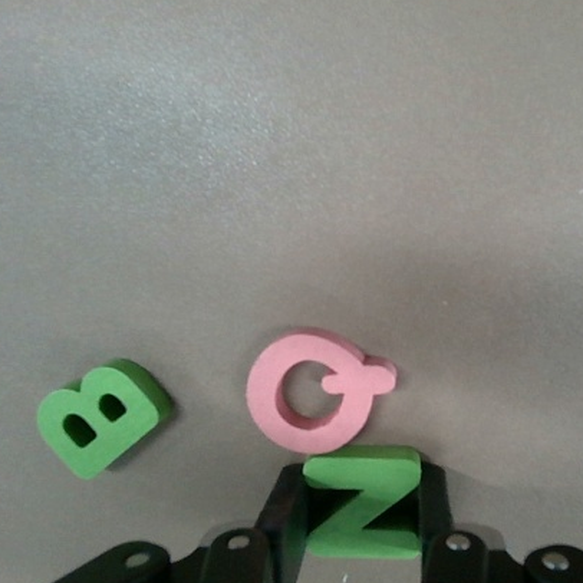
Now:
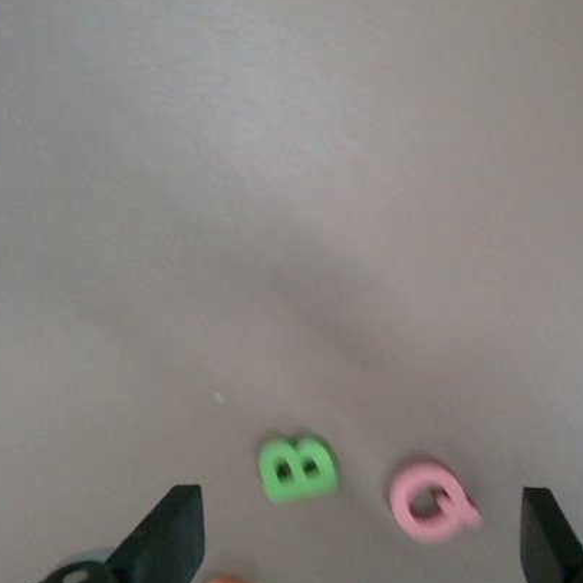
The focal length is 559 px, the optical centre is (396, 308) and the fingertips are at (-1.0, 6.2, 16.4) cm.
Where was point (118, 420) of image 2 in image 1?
out of view
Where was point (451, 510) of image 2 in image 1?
[345, 385]
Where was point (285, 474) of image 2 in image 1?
[81, 429]
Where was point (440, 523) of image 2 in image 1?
[332, 414]
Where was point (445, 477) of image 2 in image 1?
[321, 346]
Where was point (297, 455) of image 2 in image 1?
[87, 398]
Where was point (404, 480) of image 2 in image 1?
[255, 368]
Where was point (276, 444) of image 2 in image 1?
[51, 395]
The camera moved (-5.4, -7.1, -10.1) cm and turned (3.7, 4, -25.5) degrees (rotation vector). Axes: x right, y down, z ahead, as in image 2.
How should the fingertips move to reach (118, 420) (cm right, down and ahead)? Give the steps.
In image 1: out of view, so can't triangulate
Depth ≈ 24.8 cm
Right of the camera ≈ -12.5 cm
Down from the camera ≈ 5.0 cm
Offset = (right, down, depth) - fingertips = (-12.5, 5.0, 24.8) - (-1.0, 6.2, 16.4) = (-11.5, -1.2, 8.4) cm
Between the fingers? no
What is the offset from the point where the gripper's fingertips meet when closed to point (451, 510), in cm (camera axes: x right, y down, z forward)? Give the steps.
In image 1: (345, 385)
Lens distortion: small
Without the rotation = (345, 385) rotated by (-3.7, -4, 25.5) degrees = (269, 383)
Disparity in x = 269 - 451 = -182 px
Pixels from centre = 269 - 396 = -127 px
Depth = (focal length · move right - pixels from centre · move ahead) / disparity = (559 · (-5.4) - (-127) · (-10.1)) / (-182) = (-3018.6 - 1282.7) / (-182) = -4301.3 / (-182) = 23.6 cm
Right of the camera = (x - centre x) · depth / focal length = (451 - 396) · 23.6 / 559 = 2.3 cm
Down from the camera = (y - centre y) · depth / focal length = (510 - 308) · 23.6 / 559 = 8.5 cm
Offset = (right, down, depth) - fingertips = (2.3, 8.5, 23.6) - (-1.0, 6.2, 16.4) = (3.3, 2.3, 7.2) cm
Between the fingers? no
